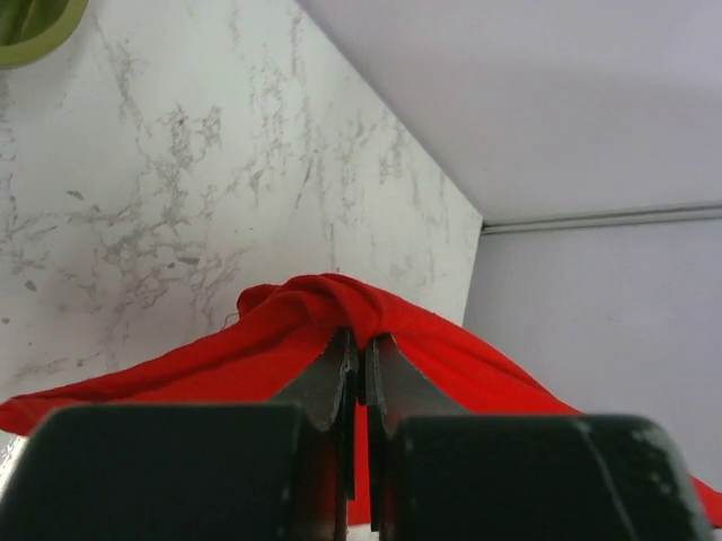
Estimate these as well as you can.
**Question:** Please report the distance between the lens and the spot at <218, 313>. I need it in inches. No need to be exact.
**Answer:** I'd estimate 21 inches.

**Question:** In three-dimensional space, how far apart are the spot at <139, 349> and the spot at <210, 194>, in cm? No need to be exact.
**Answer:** The distance is about 19 centimetres.

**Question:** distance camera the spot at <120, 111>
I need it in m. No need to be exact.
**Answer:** 0.44 metres, roughly.

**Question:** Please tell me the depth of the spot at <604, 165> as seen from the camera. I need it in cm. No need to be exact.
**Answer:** The camera is 79 centimetres from the spot at <604, 165>.

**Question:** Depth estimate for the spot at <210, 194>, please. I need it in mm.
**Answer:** 517 millimetres.

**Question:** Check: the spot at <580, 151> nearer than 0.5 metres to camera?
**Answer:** no

